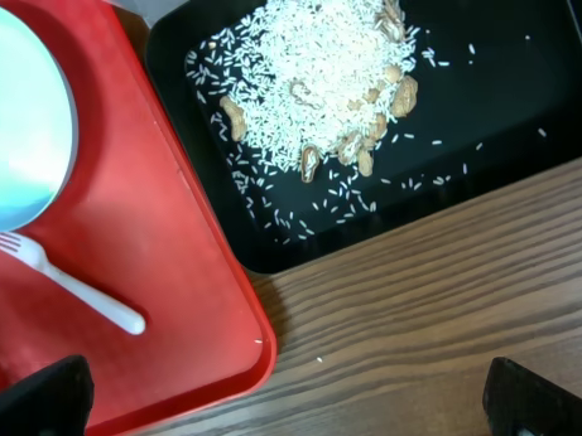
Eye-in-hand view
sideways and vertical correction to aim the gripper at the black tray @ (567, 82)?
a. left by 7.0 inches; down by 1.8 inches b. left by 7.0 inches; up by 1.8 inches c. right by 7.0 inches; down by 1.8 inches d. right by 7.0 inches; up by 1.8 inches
d
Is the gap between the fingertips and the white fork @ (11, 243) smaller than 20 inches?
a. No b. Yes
b
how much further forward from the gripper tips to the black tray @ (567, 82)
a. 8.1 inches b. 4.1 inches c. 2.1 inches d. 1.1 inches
a
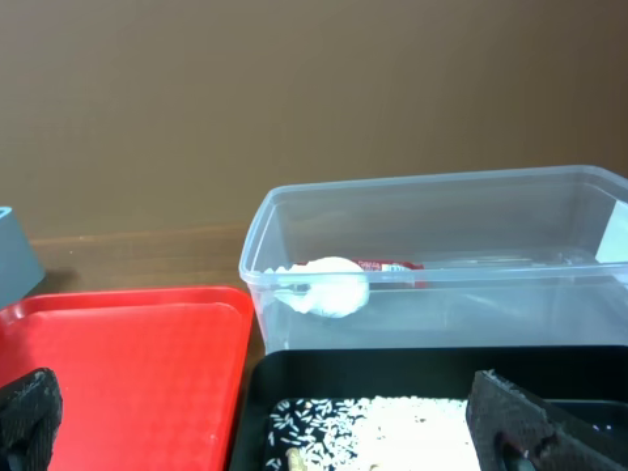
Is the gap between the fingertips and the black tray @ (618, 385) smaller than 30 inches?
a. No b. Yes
b
